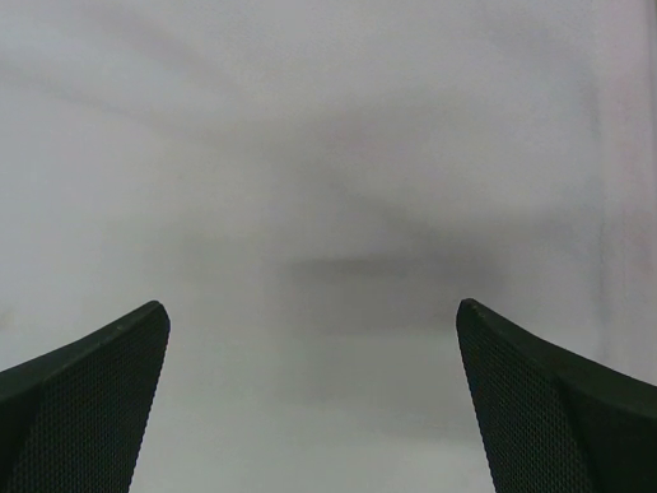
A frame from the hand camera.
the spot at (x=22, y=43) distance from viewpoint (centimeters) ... 23
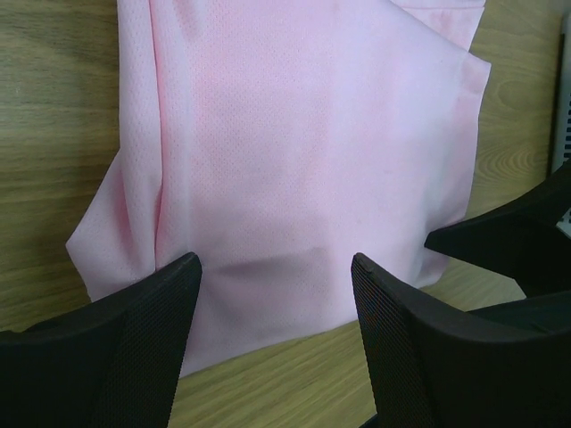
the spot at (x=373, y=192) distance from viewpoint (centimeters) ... 20
